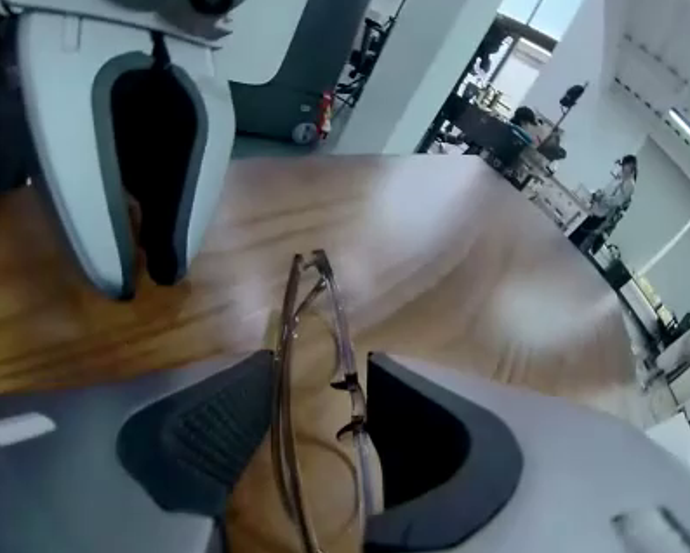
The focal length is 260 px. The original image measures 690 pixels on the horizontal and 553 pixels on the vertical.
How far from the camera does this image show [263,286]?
153 mm

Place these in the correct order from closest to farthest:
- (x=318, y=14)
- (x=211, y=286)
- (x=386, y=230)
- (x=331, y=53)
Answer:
1. (x=211, y=286)
2. (x=386, y=230)
3. (x=318, y=14)
4. (x=331, y=53)

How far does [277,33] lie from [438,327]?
108.7cm

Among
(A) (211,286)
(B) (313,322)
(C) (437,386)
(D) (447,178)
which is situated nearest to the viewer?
(C) (437,386)

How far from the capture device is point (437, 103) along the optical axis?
2.873ft

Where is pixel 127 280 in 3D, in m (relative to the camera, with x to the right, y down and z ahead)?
(-0.090, 0.005, 0.090)

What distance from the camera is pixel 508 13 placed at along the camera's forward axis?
3393 mm

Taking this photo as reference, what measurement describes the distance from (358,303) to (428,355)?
0.060 m

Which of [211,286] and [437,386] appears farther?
[211,286]

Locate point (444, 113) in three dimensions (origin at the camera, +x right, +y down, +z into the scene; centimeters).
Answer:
(56.5, -86.3, 122.8)

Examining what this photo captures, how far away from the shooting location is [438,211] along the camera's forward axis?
1.073 ft

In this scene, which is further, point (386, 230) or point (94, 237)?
point (386, 230)

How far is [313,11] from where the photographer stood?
0.672 metres

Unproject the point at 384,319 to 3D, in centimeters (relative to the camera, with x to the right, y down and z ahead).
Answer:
(2.7, 2.9, 18.1)

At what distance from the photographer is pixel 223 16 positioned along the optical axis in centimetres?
8.0

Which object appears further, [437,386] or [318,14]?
[318,14]

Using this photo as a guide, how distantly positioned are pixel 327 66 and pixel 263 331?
1198mm

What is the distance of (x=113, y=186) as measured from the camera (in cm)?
7.5

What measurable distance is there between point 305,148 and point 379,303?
121.2 centimetres

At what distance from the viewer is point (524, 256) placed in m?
0.377

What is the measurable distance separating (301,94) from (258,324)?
1.147m

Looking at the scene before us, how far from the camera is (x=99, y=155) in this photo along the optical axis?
0.067m

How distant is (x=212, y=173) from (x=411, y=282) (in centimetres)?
16.7
